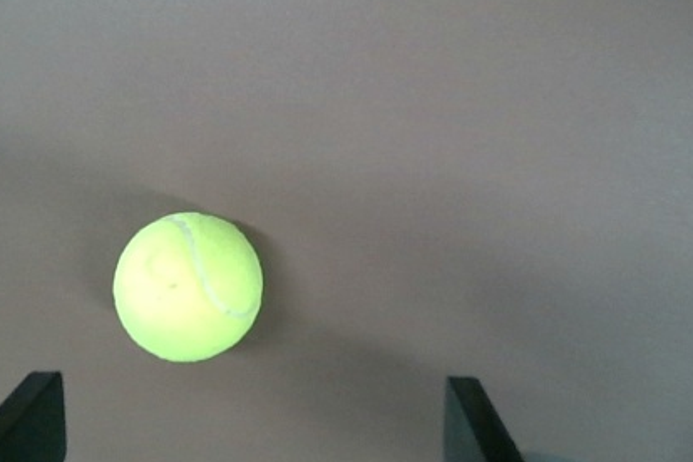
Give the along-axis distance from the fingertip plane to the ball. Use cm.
9.3
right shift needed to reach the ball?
No
